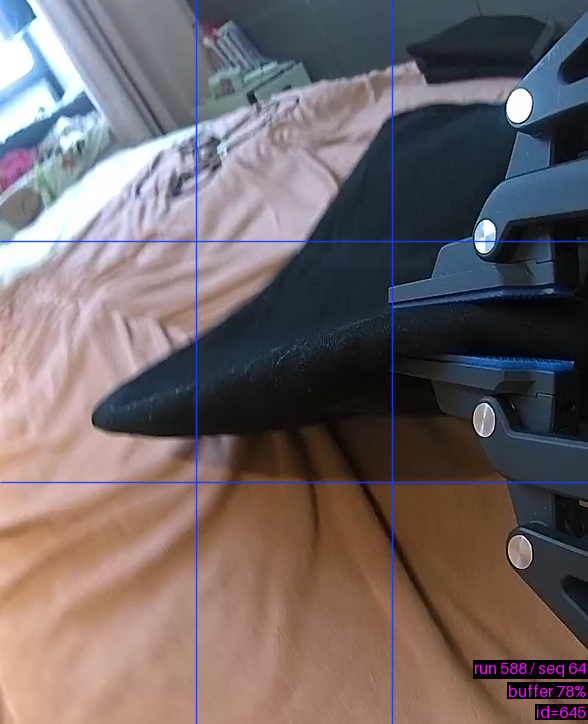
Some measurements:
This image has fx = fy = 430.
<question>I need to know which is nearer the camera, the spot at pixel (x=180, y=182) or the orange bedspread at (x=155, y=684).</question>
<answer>the orange bedspread at (x=155, y=684)</answer>
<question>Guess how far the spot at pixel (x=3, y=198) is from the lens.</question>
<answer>123.6 centimeters</answer>
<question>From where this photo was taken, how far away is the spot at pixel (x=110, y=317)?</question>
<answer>48.5 centimeters</answer>
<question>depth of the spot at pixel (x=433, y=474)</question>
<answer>21.5 centimeters</answer>
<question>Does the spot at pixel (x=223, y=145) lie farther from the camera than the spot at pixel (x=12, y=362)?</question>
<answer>yes</answer>
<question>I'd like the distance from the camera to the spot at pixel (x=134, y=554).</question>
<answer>25.6 centimeters</answer>
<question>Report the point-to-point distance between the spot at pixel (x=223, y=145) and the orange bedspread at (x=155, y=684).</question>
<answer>84.1 centimeters</answer>
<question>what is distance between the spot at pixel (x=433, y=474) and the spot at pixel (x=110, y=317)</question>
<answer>41.7 centimeters</answer>
